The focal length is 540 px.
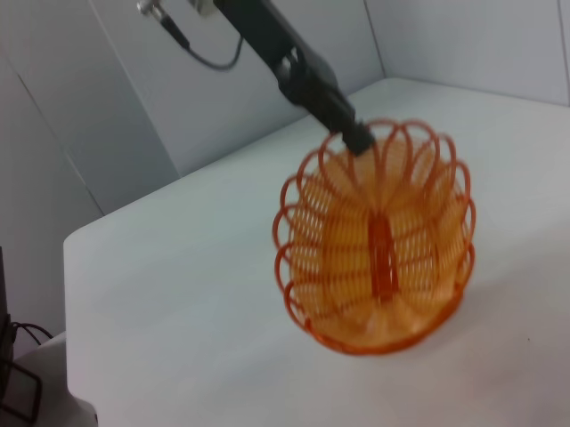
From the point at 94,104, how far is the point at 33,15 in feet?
0.596

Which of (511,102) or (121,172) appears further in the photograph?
(121,172)

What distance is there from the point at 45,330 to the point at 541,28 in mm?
1133

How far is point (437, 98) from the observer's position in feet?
2.501

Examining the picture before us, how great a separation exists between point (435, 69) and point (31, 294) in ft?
3.124

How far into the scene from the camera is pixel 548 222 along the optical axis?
433mm

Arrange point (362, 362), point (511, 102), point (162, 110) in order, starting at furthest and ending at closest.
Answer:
point (162, 110) > point (511, 102) > point (362, 362)

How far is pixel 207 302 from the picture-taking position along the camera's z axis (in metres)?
0.511

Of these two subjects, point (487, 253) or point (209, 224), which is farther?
point (209, 224)

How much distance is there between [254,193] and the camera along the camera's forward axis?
703 mm

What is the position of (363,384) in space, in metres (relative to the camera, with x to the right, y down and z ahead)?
(0.048, 0.112, 0.356)

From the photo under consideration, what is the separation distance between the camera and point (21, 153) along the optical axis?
3.515 ft

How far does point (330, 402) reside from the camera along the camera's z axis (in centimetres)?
35.3

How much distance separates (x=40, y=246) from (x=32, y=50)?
16.26 inches

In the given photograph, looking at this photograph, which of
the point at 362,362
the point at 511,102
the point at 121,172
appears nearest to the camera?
the point at 362,362

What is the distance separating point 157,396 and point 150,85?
0.563 metres

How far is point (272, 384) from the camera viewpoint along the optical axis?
0.386 meters

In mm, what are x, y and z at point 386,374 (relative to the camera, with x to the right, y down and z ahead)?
(63, 106, 359)

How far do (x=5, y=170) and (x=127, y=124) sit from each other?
0.834 feet

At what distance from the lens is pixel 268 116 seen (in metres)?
0.930

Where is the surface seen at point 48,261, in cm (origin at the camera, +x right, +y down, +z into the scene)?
(-52.5, 10.1, 117.7)

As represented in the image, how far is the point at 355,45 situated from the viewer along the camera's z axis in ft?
3.068
